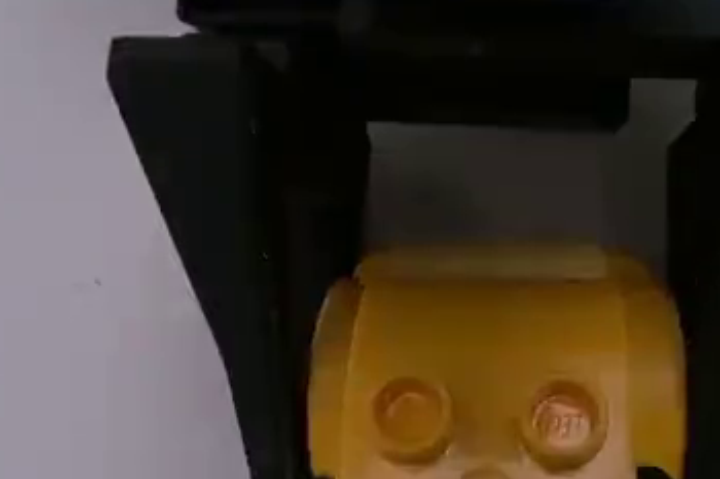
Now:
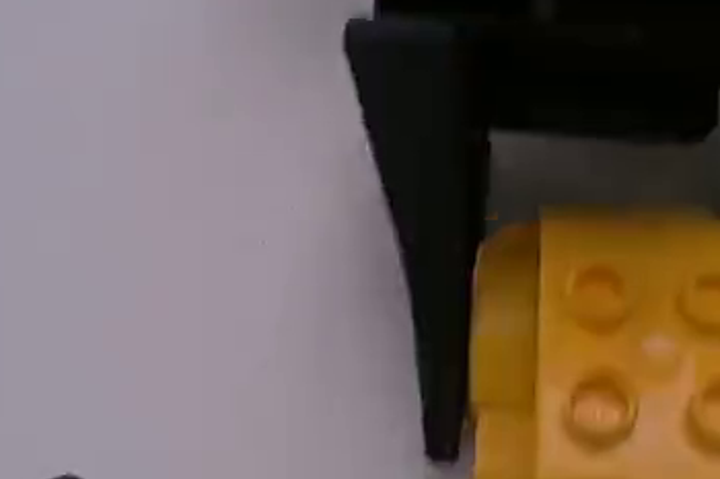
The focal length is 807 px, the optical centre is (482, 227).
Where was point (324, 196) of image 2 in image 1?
[142, 238]
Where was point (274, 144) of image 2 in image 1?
[84, 168]
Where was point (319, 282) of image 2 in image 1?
[133, 357]
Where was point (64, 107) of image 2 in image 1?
out of view
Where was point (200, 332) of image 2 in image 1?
out of view
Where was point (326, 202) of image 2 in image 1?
[144, 246]
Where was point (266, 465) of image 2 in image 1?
out of view
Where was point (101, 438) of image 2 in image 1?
out of view
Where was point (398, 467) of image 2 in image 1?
out of view
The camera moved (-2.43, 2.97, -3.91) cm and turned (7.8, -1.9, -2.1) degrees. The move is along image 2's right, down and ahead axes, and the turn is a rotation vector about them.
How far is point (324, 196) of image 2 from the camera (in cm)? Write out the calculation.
Same point in image 1: (142, 238)
Lens distortion: small
Corrected for the turn = (142, 238) rotated by (-7.8, 1.9, 2.1) degrees = (168, 336)
Parallax in x = 168 - 324 = -156 px
Pixels from centre = 168 - 482 = -314 px
Depth = (focal length × move right - pixels from centre × move ahead) / parallax = (807 × (-2.43) - (-314) × (-3.91)) / (-156) = (-1961.01 - 1227.74) / (-156) = -3188.75 / (-156) = 20.4 cm
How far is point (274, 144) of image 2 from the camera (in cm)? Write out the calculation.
Same point in image 1: (84, 168)
Lens distortion: small
Corrected for the turn = (84, 168) rotated by (-7.8, 1.9, 2.1) degrees = (118, 264)
Parallax in x = 118 - 274 = -156 px
Pixels from centre = 118 - 482 = -364 px
Depth = (focal length × move right - pixels from centre × move ahead) / parallax = (807 × (-2.43) - (-364) × (-3.91)) / (-156) = (-1961.01 - 1423.24) / (-156) = -3384.25 / (-156) = 21.7 cm
